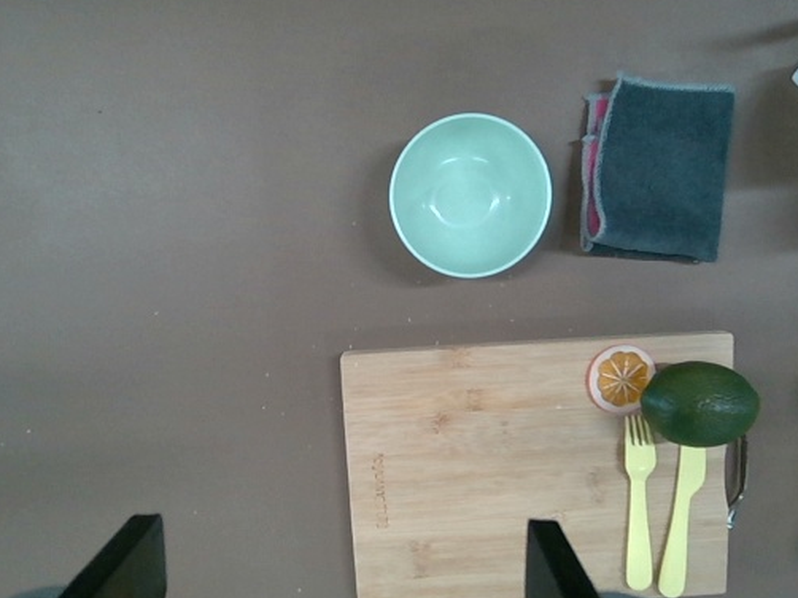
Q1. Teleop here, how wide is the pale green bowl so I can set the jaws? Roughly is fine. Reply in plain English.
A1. Roughly 12 cm.

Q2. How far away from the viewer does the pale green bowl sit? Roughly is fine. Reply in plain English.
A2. That's 49 cm.

